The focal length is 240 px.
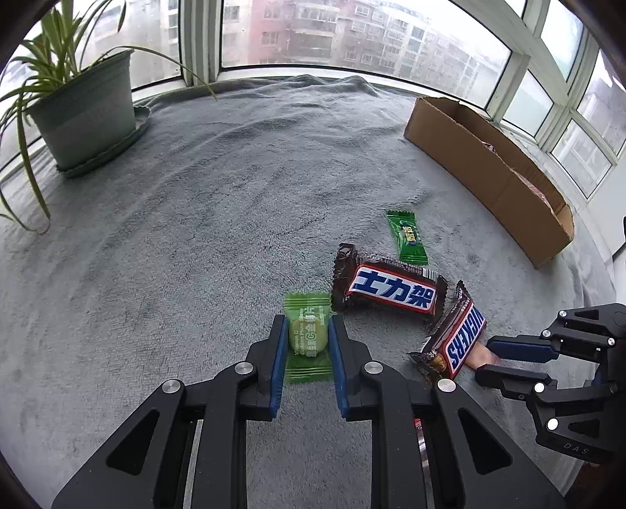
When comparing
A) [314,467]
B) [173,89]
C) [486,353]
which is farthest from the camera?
[173,89]

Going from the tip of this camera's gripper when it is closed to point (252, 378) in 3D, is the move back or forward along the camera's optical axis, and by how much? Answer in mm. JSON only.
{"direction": "back", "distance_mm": 56}

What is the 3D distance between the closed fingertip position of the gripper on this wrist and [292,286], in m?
0.02

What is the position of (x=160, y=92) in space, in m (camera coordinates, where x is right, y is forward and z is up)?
(-0.242, 0.266, 0.276)

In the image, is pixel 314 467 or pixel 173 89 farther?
pixel 173 89

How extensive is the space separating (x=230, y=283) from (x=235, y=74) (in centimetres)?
38.2

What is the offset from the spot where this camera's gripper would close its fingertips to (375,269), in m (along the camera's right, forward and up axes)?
(0.037, 0.000, 0.030)

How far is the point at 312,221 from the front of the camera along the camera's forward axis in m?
0.17

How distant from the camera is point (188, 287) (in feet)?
0.43

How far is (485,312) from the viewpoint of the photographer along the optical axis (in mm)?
149

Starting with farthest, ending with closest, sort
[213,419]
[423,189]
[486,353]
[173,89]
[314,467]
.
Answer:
[173,89] > [423,189] > [486,353] > [314,467] > [213,419]

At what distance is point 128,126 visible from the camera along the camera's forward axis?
0.19m

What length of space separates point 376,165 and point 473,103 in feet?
2.30

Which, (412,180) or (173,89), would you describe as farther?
(173,89)

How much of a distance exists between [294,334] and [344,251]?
0.06m

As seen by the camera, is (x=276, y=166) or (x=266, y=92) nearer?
(x=276, y=166)

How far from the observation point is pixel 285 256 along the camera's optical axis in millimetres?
151

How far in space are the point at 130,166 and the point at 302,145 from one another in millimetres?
181

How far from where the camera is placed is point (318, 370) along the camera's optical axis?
11.4 cm

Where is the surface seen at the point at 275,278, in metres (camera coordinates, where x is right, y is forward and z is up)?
(-0.020, 0.142, -0.010)

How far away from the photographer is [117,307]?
114mm

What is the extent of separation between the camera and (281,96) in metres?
0.30

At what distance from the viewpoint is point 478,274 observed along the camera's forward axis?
0.17m

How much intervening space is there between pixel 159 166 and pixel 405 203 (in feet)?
0.75

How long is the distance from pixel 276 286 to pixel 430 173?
21.7 centimetres

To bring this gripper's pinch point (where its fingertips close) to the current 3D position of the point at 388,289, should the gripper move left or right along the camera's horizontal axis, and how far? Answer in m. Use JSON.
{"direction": "right", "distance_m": 0.044}

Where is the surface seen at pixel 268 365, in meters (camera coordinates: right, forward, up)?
(-0.014, 0.082, -0.038)
